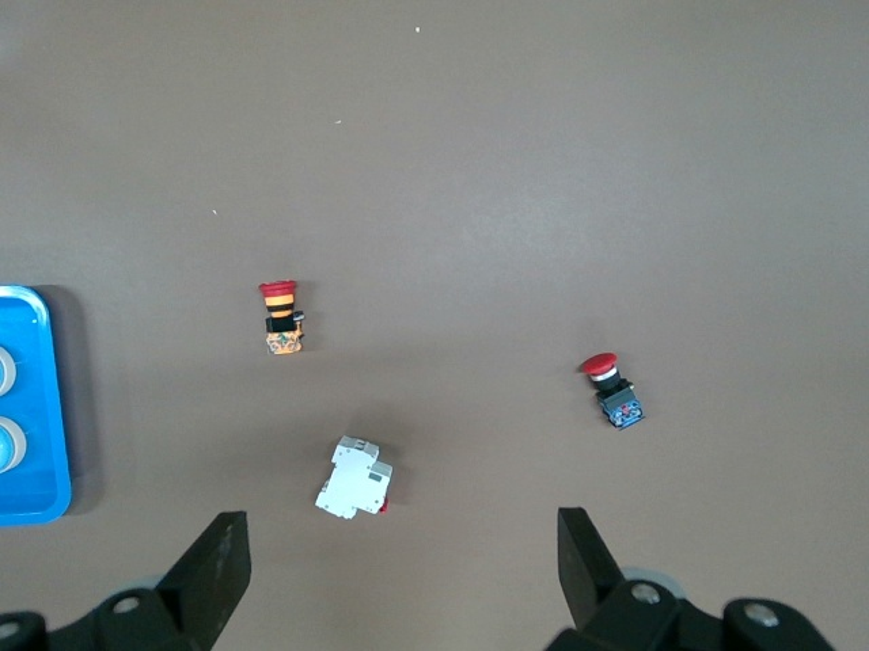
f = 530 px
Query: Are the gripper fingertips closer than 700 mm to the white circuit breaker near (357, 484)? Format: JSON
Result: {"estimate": true}
